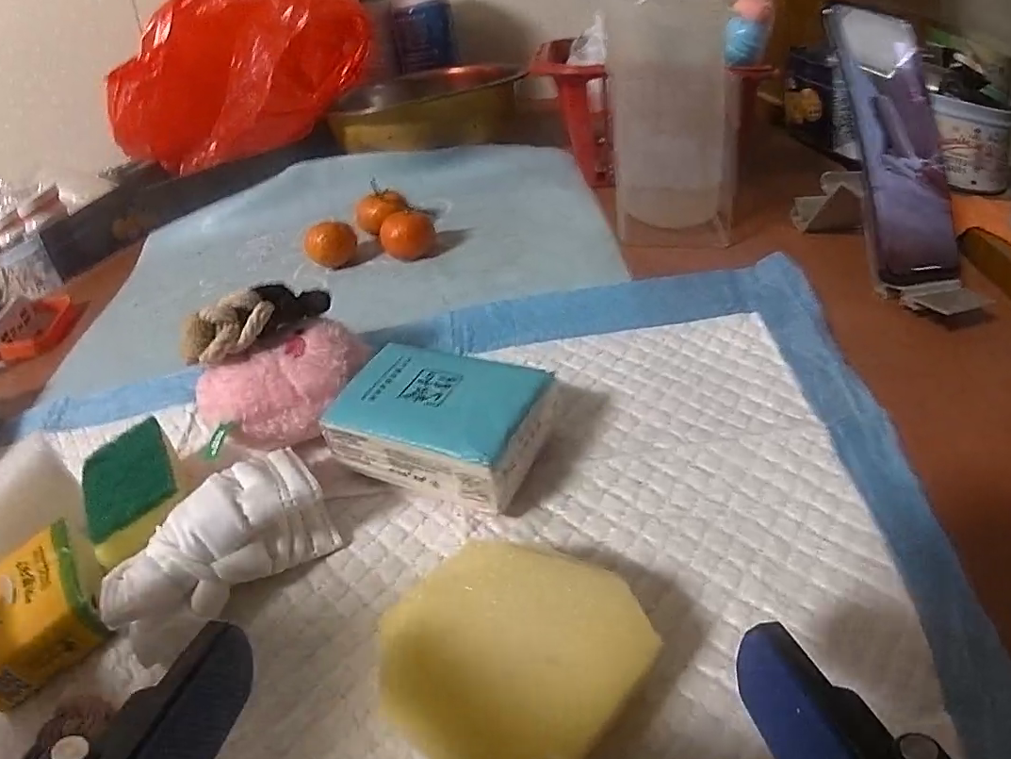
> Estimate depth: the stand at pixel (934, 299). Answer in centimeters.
~23.4 cm
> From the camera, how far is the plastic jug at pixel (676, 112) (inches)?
~10.6 in
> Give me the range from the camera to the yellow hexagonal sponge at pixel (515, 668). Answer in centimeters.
~12.9 cm
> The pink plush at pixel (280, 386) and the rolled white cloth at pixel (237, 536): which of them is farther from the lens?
the pink plush
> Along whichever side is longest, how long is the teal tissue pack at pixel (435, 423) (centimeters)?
~7.7 cm
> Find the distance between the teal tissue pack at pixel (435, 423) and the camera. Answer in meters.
~0.190 m
